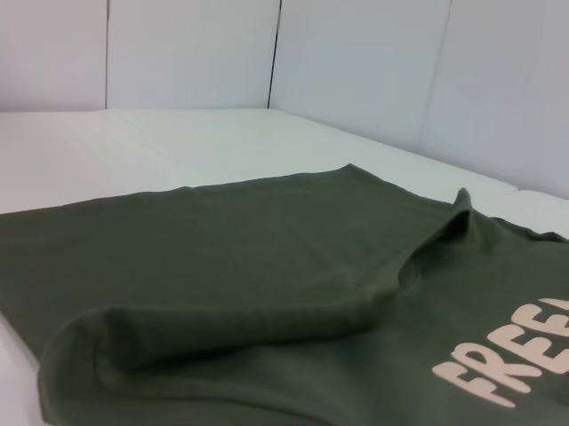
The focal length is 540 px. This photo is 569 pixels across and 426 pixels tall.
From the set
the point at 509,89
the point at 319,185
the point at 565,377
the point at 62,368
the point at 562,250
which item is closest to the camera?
the point at 62,368

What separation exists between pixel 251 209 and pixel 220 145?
29.2cm

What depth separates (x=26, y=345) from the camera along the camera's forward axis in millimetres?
314

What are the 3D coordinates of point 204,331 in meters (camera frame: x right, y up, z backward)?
(-0.041, -0.065, -0.306)

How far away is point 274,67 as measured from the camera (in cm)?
121.0

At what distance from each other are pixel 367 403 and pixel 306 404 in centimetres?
3.5

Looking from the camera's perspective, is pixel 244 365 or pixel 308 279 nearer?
pixel 244 365

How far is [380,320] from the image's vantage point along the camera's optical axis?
37.7cm

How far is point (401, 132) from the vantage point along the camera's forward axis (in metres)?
1.008

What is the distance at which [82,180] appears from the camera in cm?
60.2

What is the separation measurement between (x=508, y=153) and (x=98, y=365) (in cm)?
75.9

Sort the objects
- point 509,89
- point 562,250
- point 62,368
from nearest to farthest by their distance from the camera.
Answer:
point 62,368 < point 562,250 < point 509,89

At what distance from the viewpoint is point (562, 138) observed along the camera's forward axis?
2.636 ft

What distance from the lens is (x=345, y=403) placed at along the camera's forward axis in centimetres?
29.4

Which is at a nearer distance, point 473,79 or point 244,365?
point 244,365

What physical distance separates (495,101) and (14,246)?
735 mm

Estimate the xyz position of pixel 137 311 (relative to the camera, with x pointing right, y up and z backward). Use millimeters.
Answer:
(-76, -52, -293)

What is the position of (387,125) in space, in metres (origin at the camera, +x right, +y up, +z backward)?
(0.206, 0.173, -1.027)

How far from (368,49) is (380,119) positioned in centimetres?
13.4

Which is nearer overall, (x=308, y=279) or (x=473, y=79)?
(x=308, y=279)

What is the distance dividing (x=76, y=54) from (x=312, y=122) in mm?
472

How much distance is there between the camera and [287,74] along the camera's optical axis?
3.896ft

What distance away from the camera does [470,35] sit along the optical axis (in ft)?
2.886
